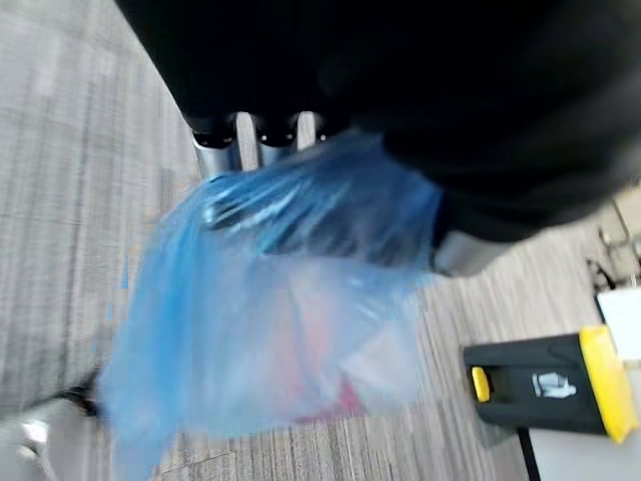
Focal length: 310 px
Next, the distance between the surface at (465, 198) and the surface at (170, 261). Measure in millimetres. Estimated: 101 millimetres.
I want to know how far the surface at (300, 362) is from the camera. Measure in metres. It's about 0.118 metres away.
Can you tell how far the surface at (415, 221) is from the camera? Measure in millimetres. That's 107 millimetres.
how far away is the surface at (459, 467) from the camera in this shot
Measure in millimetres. Looks like 1040 millimetres.
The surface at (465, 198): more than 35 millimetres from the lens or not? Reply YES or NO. YES
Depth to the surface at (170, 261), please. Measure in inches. Depth: 4.6 inches.
